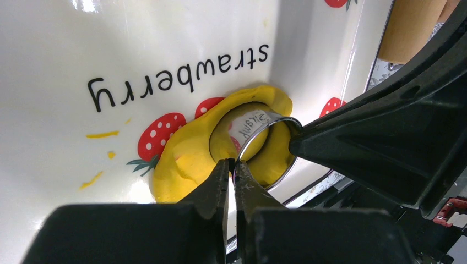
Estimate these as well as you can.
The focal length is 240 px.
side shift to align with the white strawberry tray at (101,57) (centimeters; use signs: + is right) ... -5.5
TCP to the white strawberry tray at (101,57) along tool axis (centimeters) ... 0.9
